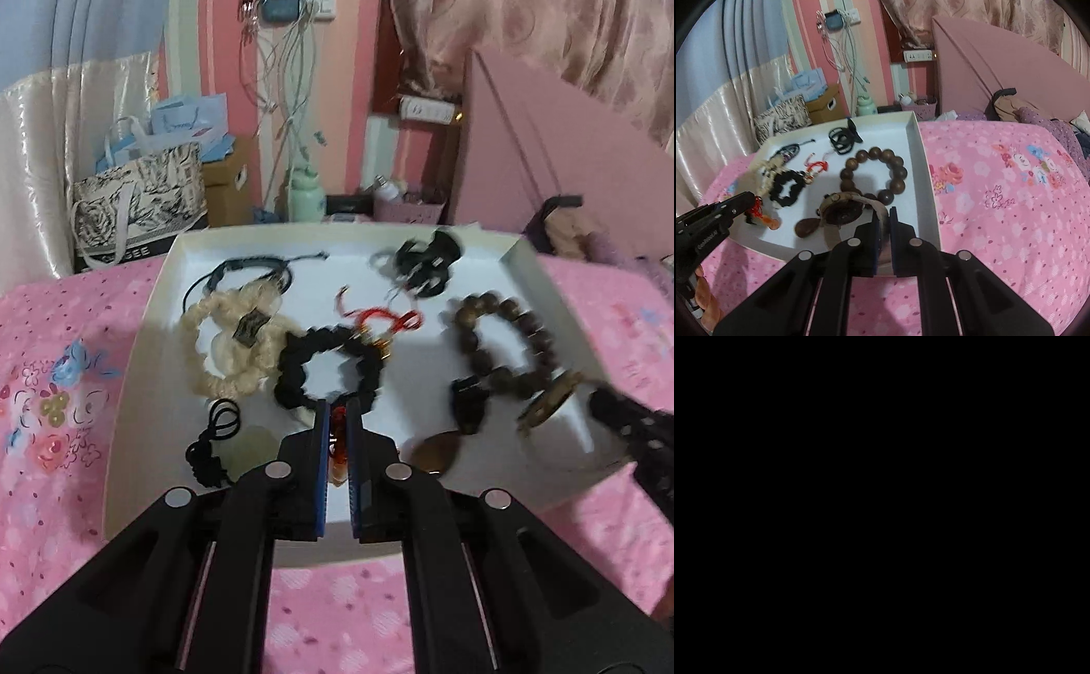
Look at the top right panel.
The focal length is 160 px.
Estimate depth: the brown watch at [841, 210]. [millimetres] 153 mm
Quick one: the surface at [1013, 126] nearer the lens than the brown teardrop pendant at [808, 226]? no
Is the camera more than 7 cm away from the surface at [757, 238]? yes
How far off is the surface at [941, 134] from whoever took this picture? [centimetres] 25.2 cm
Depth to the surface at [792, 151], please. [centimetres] 28.3 cm
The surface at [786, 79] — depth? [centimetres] 73.0 cm
